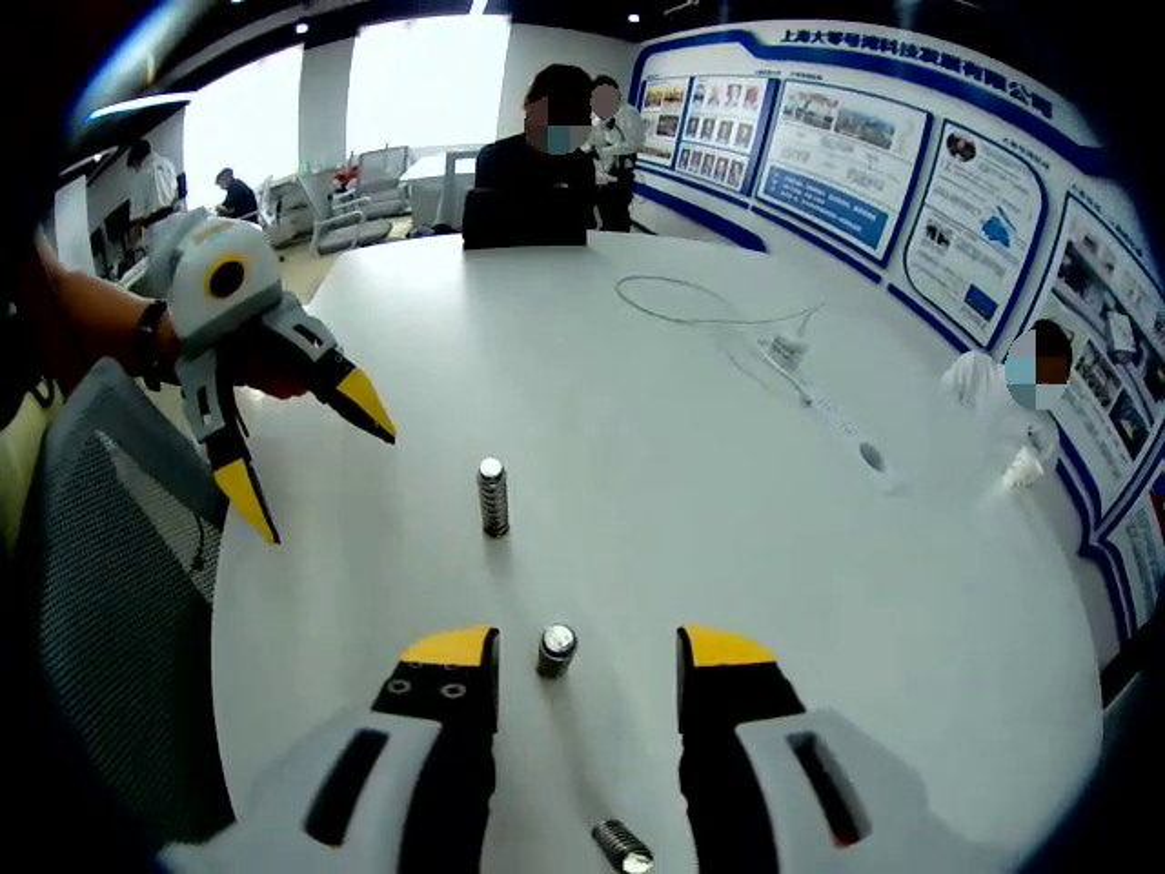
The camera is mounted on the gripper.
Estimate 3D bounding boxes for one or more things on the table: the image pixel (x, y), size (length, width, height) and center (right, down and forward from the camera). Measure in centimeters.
- metal screw: [556, 650]; [1.3, 1.3, 5.8]; [-1.3, 9.9, 15.1] cm
- metal screw: [490, 474]; [1.3, 1.2, 5.8]; [-4.8, 3.8, 20.6] cm

